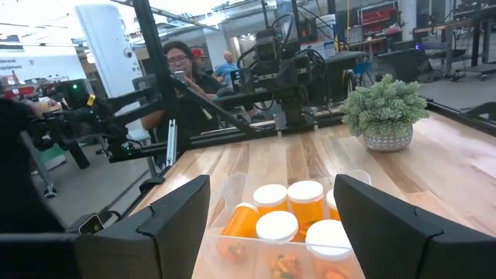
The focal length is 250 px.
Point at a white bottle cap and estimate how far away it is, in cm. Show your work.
Pixel: (305, 191)
Edge pixels: (287, 192), (322, 192)
Size in pixels = 322 − 287 = 35 px
True size ≈ 4.3 cm
Depth = focal length × true size / size in pixels = 250 × 4.3 / 35 = 30.7 cm
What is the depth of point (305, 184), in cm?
33.3
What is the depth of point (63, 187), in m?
3.093
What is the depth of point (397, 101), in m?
0.457
